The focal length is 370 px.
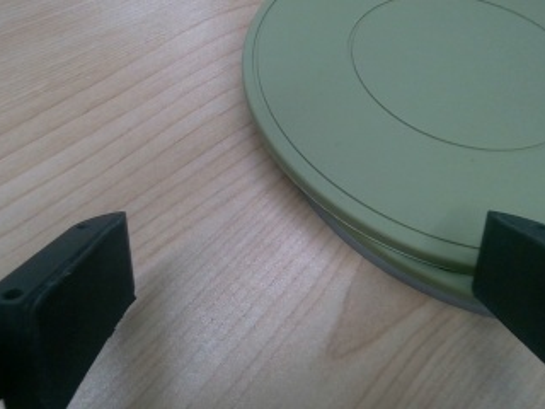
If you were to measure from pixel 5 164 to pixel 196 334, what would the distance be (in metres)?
0.089

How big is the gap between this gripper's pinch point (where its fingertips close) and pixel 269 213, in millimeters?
10

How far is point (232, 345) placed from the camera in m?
0.098

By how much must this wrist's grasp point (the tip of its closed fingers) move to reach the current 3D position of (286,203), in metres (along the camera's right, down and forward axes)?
(-0.002, -0.007, 0.008)

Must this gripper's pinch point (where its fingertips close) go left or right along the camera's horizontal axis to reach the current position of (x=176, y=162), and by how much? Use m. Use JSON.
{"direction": "left", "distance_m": 0.040}

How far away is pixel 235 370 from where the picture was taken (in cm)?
9.5

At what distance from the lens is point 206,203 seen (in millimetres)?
119

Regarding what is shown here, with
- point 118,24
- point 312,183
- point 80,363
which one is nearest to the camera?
point 80,363

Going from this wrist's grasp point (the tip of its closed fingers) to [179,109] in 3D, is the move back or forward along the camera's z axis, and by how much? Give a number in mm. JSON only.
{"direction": "forward", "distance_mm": 26}

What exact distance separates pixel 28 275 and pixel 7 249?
0.063 m

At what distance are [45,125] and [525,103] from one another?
0.532 feet

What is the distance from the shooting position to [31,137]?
0.129m

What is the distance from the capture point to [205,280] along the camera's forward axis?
0.106 meters

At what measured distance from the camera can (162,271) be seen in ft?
0.351

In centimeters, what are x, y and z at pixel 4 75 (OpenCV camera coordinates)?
(-10.8, -5.2, 14.3)

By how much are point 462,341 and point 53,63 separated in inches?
6.98

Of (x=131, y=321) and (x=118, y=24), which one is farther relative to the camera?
(x=118, y=24)

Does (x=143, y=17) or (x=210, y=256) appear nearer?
(x=210, y=256)

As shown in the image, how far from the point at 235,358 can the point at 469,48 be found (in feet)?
0.420

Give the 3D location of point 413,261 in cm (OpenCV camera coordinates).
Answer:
(3.9, 1.6, 10.4)

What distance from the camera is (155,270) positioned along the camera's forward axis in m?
0.107

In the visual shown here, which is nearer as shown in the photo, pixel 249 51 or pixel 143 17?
pixel 249 51

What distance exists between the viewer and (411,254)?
10.3 cm

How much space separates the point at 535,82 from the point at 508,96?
0.013 metres

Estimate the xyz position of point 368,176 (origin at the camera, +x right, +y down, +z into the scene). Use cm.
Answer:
(2.6, -0.8, 9.9)

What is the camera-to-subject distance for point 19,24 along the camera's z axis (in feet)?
0.522

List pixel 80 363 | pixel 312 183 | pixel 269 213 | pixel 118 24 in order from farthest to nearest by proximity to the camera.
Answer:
pixel 118 24, pixel 269 213, pixel 312 183, pixel 80 363
